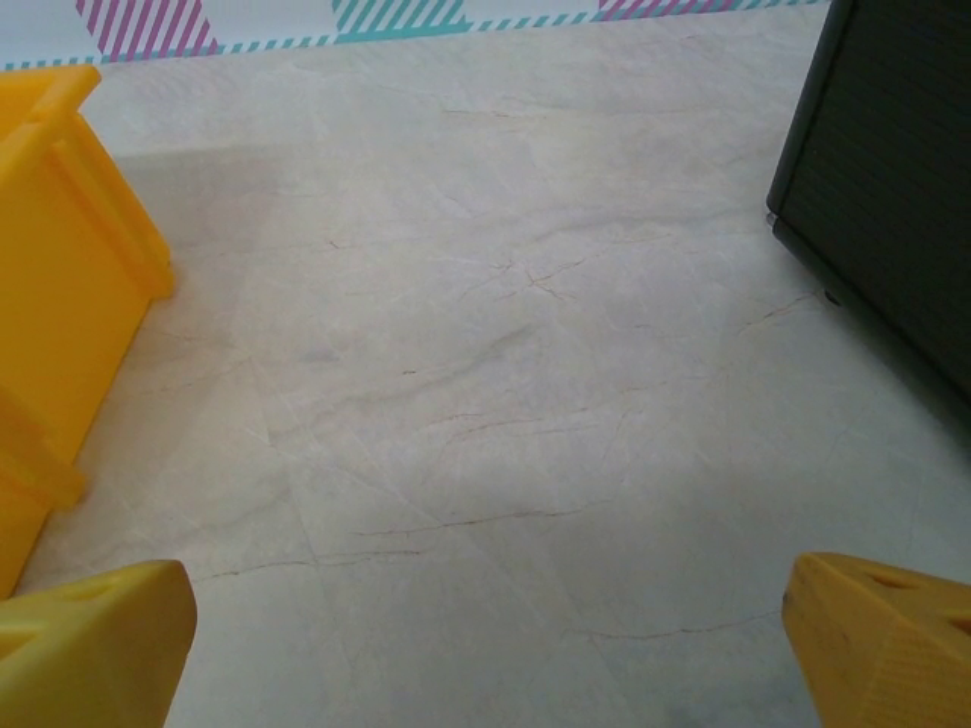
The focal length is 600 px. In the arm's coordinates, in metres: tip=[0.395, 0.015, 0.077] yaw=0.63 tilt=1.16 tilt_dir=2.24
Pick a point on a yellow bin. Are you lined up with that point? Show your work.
Yellow bin: at (61, 273)
Spot straight below the gripper: (508, 685)
Gap right in the picture ≈ -0.133 m
Gap up in the picture ≈ 0.107 m
Picture right, in the arm's axes = (cos(yaw), sin(yaw)) = (cos(0.63), sin(0.63)) = (0.808, 0.589)
Picture up, in the arm's axes = (-sin(yaw), cos(yaw)) = (-0.589, 0.808)
Move = gap right · picture right + gap up · picture up = -0.133 · (0.808, 0.589) + 0.107 · (-0.589, 0.808) = (-0.170, 0.008) m
Goal = tip + move = (0.395, 0.015) + (-0.170, 0.008) = (0.225, 0.023) m
Length of the move = √((-0.170)² + 0.008²) = 0.170 m
Lined up (within 0.02 m)? 0.170 ≥ 0.02, so no
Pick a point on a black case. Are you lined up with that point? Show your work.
Black case: at (897, 197)
Spot straight below the gripper: (508, 685)
Gap right in the picture ≈ 0.112 m
Gap up in the picture ≈ 0.106 m
Picture right, in the arm's axes = (cos(yaw), sin(yaw)) = (cos(0.63), sin(0.63)) = (0.808, 0.589)
Picture up, in the arm's axes = (-sin(yaw), cos(yaw)) = (-0.589, 0.808)
Move = gap right · picture right + gap up · picture up = 0.112 · (0.808, 0.589) + 0.106 · (-0.589, 0.808) = (0.028, 0.152) m
Goal = tip + move = (0.395, 0.015) + (0.028, 0.152) = (0.423, 0.167) m
Length of the move = √(0.028² + 0.152²) = 0.155 m
Lined up (within 0.02 m)? 0.155 ≥ 0.02, so no
